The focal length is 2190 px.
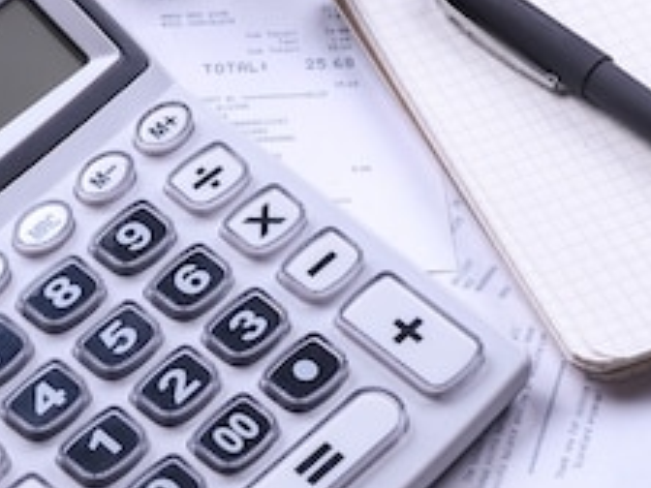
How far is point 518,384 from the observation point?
0.82 metres

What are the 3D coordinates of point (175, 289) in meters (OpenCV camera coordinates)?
(-0.06, 0.02, 0.81)

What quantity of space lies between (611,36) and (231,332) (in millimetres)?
229

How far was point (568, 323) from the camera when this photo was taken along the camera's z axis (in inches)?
33.1

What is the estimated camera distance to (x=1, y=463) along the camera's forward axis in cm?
77

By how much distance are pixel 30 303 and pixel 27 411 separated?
5cm

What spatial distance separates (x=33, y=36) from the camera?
0.86 meters

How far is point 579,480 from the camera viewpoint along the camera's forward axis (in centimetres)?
82

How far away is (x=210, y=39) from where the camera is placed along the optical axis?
0.94 m

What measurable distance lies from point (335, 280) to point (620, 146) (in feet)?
0.48

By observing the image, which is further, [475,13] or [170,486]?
[475,13]

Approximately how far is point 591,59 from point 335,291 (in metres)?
0.16

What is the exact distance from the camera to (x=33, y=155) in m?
0.84

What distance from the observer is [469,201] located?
2.89 ft

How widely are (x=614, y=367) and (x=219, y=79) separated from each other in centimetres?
21

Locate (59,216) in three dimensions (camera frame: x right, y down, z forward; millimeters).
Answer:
(-101, -11, 831)

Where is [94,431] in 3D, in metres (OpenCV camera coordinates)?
(-0.08, 0.07, 0.78)

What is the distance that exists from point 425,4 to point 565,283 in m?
0.15

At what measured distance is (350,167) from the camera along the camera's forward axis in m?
0.90
